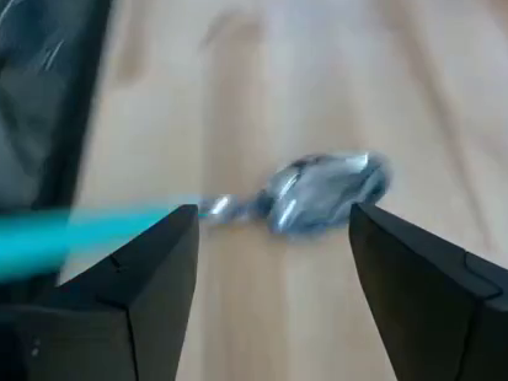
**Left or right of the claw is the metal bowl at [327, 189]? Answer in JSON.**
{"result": "right"}

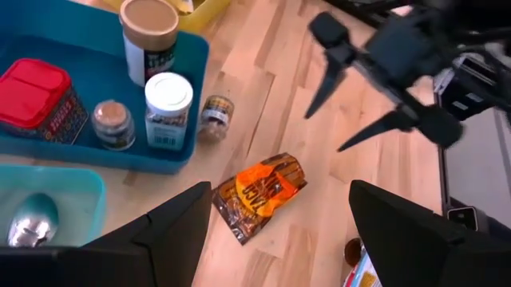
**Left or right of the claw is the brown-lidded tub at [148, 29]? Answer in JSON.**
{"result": "left"}

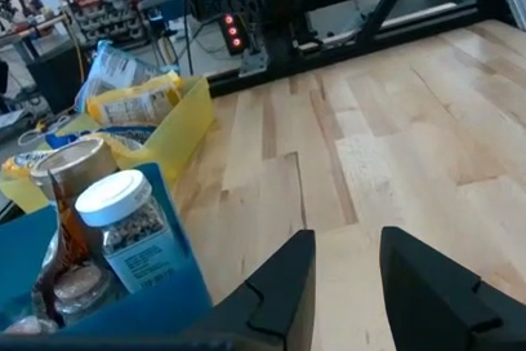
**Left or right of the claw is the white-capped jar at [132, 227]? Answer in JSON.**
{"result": "left"}

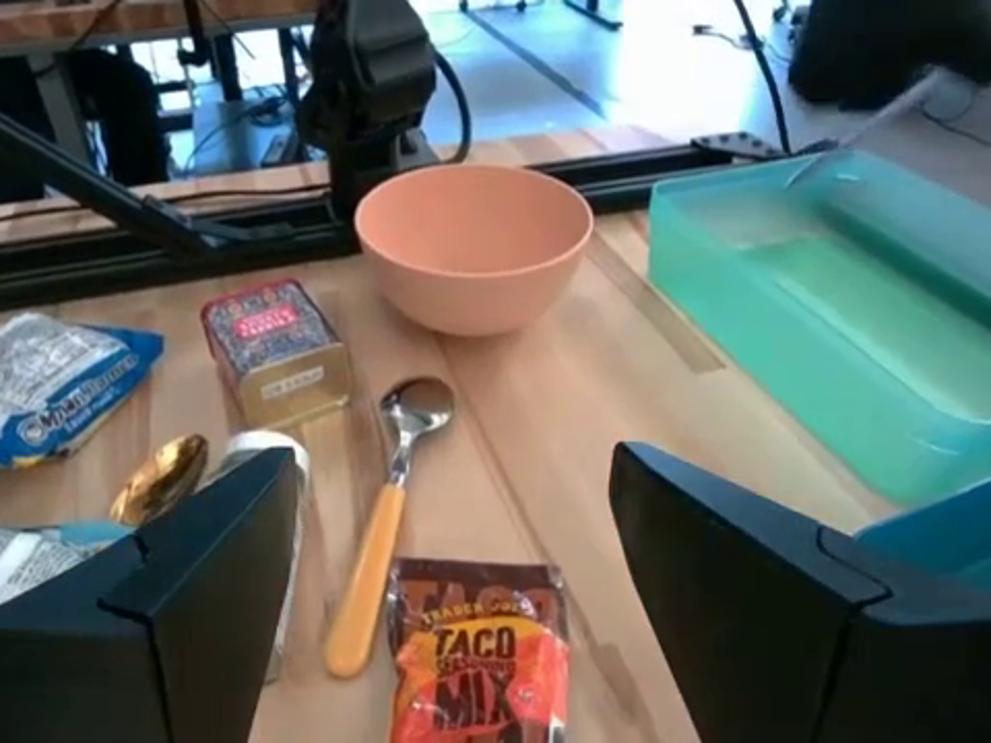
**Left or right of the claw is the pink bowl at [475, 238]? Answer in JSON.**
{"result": "right"}

